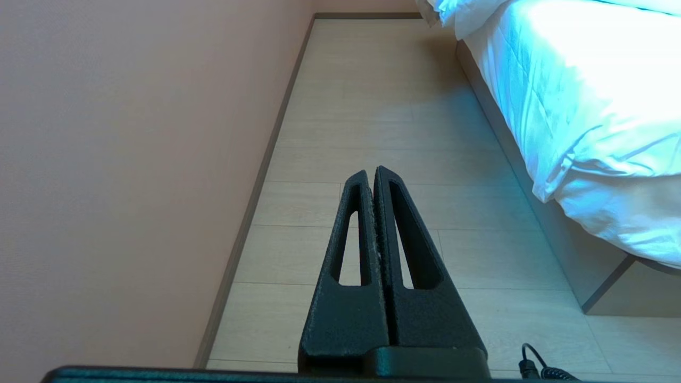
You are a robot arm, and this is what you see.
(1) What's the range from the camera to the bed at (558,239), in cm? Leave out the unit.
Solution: 89.7
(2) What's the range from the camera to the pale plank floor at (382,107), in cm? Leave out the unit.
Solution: 149.1
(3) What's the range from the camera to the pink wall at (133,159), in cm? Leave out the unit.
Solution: 50.6
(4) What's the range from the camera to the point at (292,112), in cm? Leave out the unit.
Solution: 146.1
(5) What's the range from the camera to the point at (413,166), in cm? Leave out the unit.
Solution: 120.5
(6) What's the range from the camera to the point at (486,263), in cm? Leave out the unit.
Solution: 92.0
